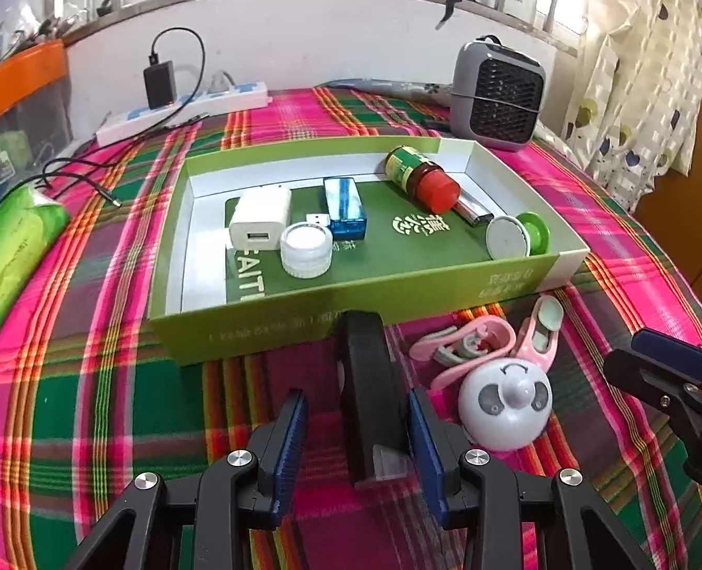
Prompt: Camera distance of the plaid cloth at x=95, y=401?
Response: 4.4in

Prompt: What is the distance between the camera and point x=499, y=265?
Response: 5.6in

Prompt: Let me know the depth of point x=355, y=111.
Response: 15.2in

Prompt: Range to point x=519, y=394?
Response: 4.4in

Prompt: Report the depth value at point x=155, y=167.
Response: 10.2in

